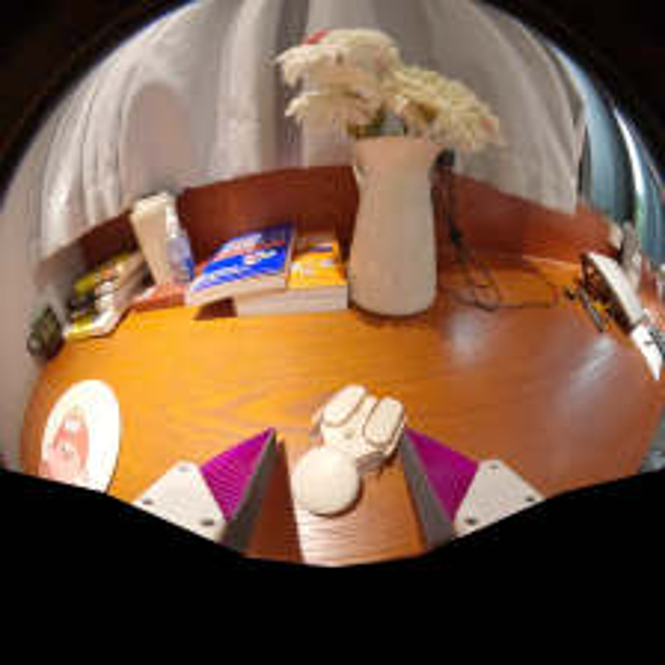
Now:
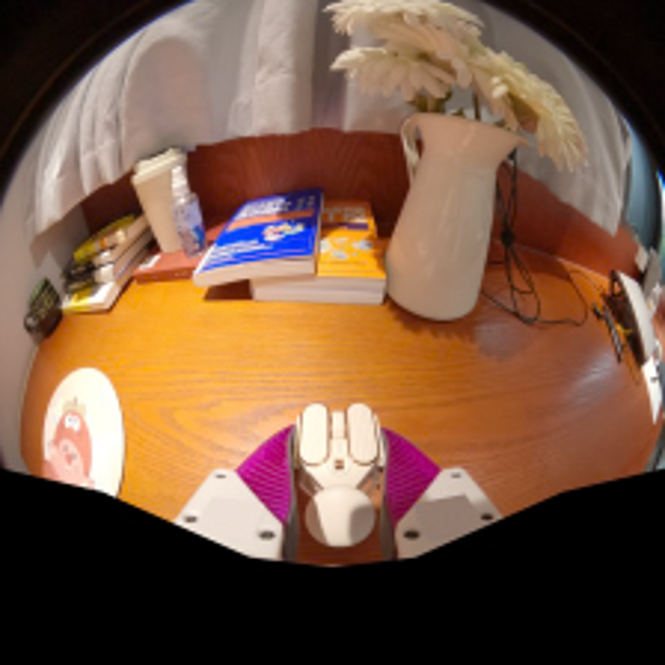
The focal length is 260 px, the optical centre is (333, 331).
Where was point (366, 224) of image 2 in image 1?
[331, 247]
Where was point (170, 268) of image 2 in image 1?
[164, 296]
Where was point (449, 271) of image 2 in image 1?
[400, 269]
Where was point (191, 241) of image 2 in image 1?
[182, 272]
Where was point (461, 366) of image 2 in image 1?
[423, 349]
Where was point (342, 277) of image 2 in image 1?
[310, 287]
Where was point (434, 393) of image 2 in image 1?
[399, 372]
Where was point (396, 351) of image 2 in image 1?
[361, 343]
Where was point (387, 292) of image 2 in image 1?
[350, 298]
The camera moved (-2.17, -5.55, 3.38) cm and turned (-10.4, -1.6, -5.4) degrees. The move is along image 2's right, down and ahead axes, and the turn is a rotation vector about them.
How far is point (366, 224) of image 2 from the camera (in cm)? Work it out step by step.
Same point in image 1: (331, 247)
Lens distortion: too large to triangulate
Depth by eye: about 34.3 cm
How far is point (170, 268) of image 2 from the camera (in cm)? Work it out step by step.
Same point in image 1: (164, 296)
Lens distortion: too large to triangulate
Depth by eye: about 31.5 cm
